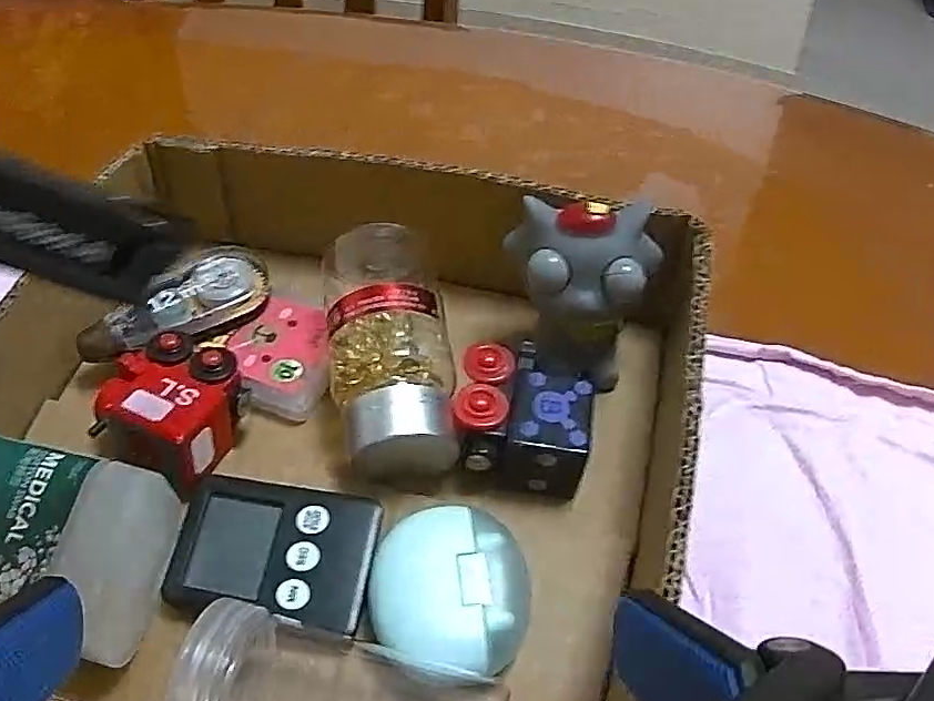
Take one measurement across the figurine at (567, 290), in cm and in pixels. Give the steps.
Physical span ≈ 6.4 cm
Endpoints: (541, 363), (600, 204)
Apparent span = √((600 - 541)² + (363 - 204)²) = 170 px
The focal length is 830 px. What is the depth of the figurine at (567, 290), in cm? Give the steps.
Distance = focal length · physical span / apparent span = 830 · 6.4 / 170 = 31.2 cm
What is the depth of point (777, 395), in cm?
33.1
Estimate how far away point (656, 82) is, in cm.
50.3
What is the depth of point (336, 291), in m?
0.301
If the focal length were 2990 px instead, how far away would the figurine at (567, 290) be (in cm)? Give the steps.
Distance = focal length · physical span / apparent span = 2990 · 6.4 / 170 = 112.6 cm
